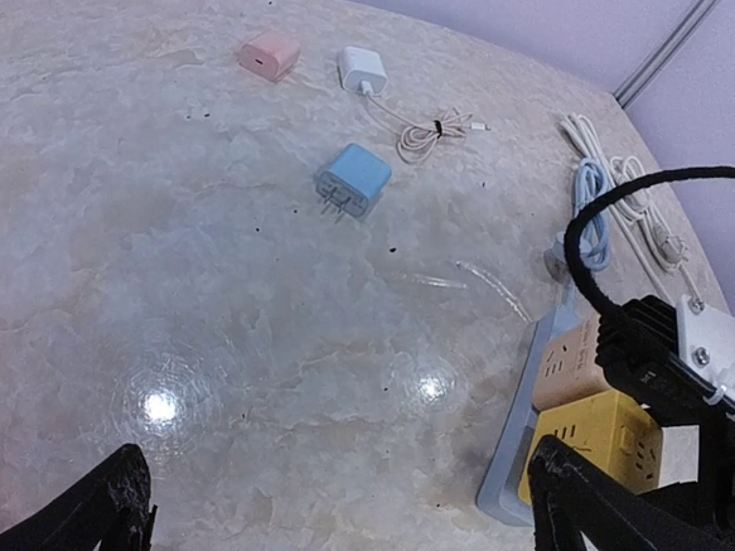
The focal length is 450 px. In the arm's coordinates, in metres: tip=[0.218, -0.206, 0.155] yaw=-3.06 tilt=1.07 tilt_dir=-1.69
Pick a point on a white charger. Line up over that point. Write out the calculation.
White charger: at (362, 68)
Going straight down, the gripper lands at: (243, 489)
Offset right in the image: about 0.078 m
Offset up in the image: about 0.359 m
Image right, in the arm's axes = (cos(yaw), sin(yaw)) = (cos(-3.06), sin(-3.06)) = (-0.997, -0.082)
Image up, in the arm's axes = (-sin(yaw), cos(yaw)) = (0.082, -0.997)
Move = offset right * image right + offset up * image up = 0.078 * (-0.997, -0.082) + 0.359 * (0.082, -0.997) = (-0.048, -0.364) m
Target = tip + move = (0.218, -0.206) + (-0.048, -0.364) = (0.170, -0.570) m
Length of the move = sqrt((-0.048)^2 + (-0.364)^2) = 0.367 m
Lined up before moving (within 0.02 m)? 0.367 >= 0.02, so no
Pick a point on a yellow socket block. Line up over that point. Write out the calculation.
Yellow socket block: at (599, 443)
Going straight down, the gripper lands at: (243, 489)
Offset right in the image: about 0.157 m
Offset up in the image: about 0.006 m
Image right, in the arm's axes = (cos(yaw), sin(yaw)) = (cos(-3.06), sin(-3.06)) = (-0.997, -0.082)
Image up, in the arm's axes = (-sin(yaw), cos(yaw)) = (0.082, -0.997)
Move = offset right * image right + offset up * image up = 0.157 * (-0.997, -0.082) + 0.006 * (0.082, -0.997) = (-0.156, -0.019) m
Target = tip + move = (0.218, -0.206) + (-0.156, -0.019) = (0.062, -0.225) m
Length of the move = sqrt((-0.156)^2 + (-0.019)^2) = 0.157 m
Lined up before moving (within 0.02 m)? 0.157 >= 0.02, so no
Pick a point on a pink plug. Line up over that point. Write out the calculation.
Pink plug: at (267, 56)
Going straight down, the gripper lands at: (243, 489)
Offset right in the image: about -0.014 m (as if seen from straight overhead; perspective puts the point's pixel right of the landing spot)
Offset up in the image: about 0.341 m
Image right, in the arm's axes = (cos(yaw), sin(yaw)) = (cos(-3.06), sin(-3.06)) = (-0.997, -0.082)
Image up, in the arm's axes = (-sin(yaw), cos(yaw)) = (0.082, -0.997)
Move = offset right * image right + offset up * image up = -0.014 * (-0.997, -0.082) + 0.341 * (0.082, -0.997) = (0.042, -0.339) m
Target = tip + move = (0.218, -0.206) + (0.042, -0.339) = (0.260, -0.545) m
Length of the move = sqrt(0.042^2 + (-0.339)^2) = 0.342 m
Lined up before moving (within 0.02 m)? 0.342 >= 0.02, so no
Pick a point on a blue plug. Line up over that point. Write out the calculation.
Blue plug: at (352, 180)
Going straight down, the gripper lands at: (243, 489)
Offset right in the image: about 0.059 m
Offset up in the image: about 0.208 m
Image right, in the arm's axes = (cos(yaw), sin(yaw)) = (cos(-3.06), sin(-3.06)) = (-0.997, -0.082)
Image up, in the arm's axes = (-sin(yaw), cos(yaw)) = (0.082, -0.997)
Move = offset right * image right + offset up * image up = 0.059 * (-0.997, -0.082) + 0.208 * (0.082, -0.997) = (-0.042, -0.212) m
Target = tip + move = (0.218, -0.206) + (-0.042, -0.212) = (0.176, -0.418) m
Length of the move = sqrt((-0.042)^2 + (-0.212)^2) = 0.216 m
Lined up before moving (within 0.02 m)? 0.216 >= 0.02, so no
